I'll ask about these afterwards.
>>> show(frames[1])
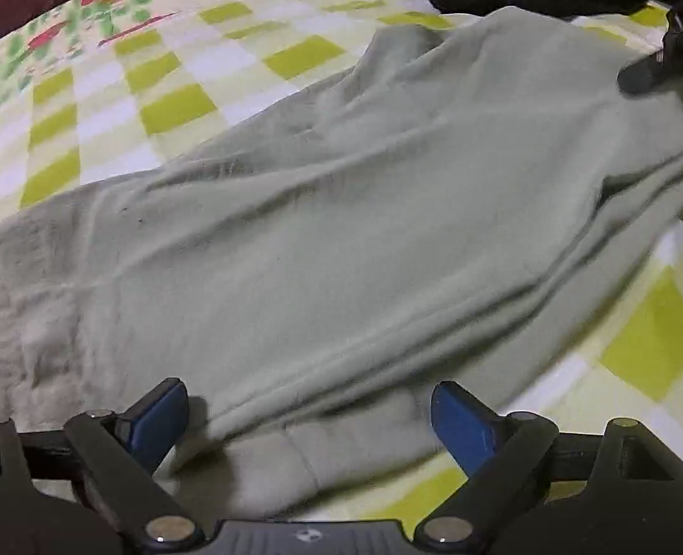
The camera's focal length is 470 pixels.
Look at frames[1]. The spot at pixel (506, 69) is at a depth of 24.9 centimetres.
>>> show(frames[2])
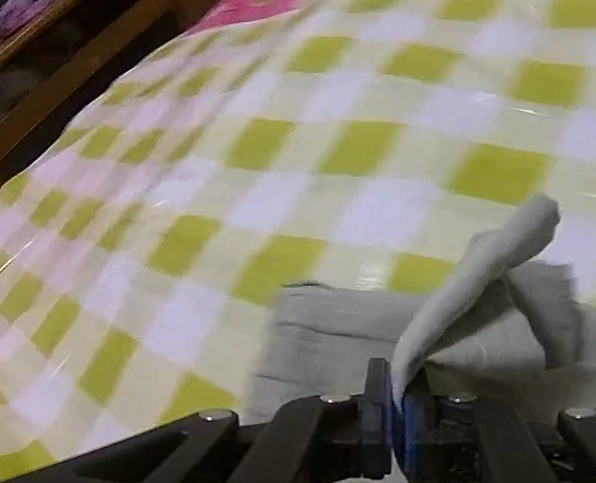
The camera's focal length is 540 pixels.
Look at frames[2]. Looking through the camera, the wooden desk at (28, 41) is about 113.8 centimetres away.
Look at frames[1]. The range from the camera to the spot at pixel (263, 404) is 13.8 centimetres.
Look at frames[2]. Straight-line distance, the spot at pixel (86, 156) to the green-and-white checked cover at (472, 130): 51.2 centimetres.
